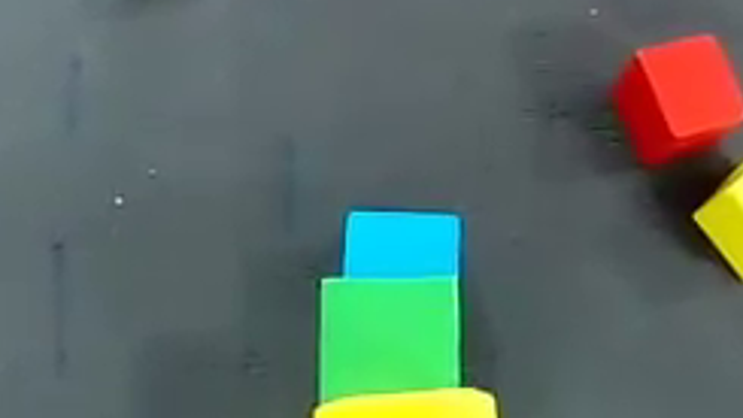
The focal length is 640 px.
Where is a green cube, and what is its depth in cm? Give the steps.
Position in the image: (392, 331)
Edges: (319, 340), (459, 340)
Span in the image = 459 - 319 = 140 px
Actual span: about 3.1 cm
Depth = focal length * actual span / span in the image = 640 * 3.1 / 140 = 14.2 cm
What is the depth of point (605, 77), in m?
0.215
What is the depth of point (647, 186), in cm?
20.5
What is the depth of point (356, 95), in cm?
21.5
